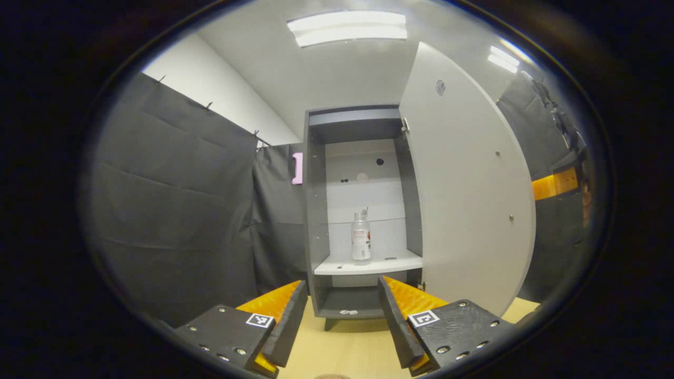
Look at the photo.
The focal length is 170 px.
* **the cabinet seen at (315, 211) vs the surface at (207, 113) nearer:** cabinet seen at (315, 211)
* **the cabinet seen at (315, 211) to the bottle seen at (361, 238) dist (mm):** 201
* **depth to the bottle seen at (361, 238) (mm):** 552
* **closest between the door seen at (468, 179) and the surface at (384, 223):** door seen at (468, 179)
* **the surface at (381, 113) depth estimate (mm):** 586
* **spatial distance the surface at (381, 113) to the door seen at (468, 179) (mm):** 480
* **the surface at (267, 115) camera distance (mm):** 2437
